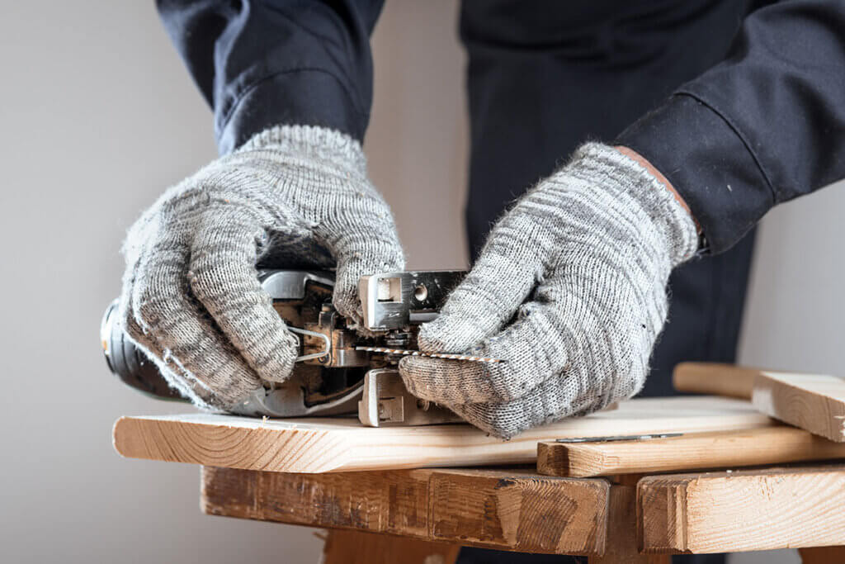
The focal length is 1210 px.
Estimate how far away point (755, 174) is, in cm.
71.6
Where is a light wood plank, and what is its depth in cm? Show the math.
Location: (397, 443)
Endpoints: (118, 447), (767, 422)
Span in pixels = √((767 - 118)² + (447 - 422)²) = 649 px
True span ≈ 33.8 cm
Distance = focal length · true span / span in pixels = 1210 · 33.8 / 649 = 63.0 cm
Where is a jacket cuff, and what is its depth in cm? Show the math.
Location: (705, 168)
Endpoints: (656, 110), (752, 226)
Span in pixels = √((752 - 656)² + (226 - 110)²) = 151 px
True span ≈ 8.8 cm
Distance = focal length · true span / span in pixels = 1210 · 8.8 / 151 = 70.5 cm
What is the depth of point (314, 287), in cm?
69.7
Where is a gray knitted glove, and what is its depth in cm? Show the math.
Location: (559, 298)
Endpoints: (460, 415), (658, 182)
Span in pixels = √((658 - 460)² + (415 - 182)²) = 306 px
True span ≈ 16.0 cm
Distance = focal length · true span / span in pixels = 1210 · 16.0 / 306 = 63.3 cm
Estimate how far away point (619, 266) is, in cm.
64.1
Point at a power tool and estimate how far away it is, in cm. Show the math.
Location: (326, 348)
Endpoints: (106, 361), (502, 361)
Span in pixels = 502 - 106 = 396 px
True span ≈ 21.8 cm
Distance = focal length · true span / span in pixels = 1210 · 21.8 / 396 = 66.6 cm
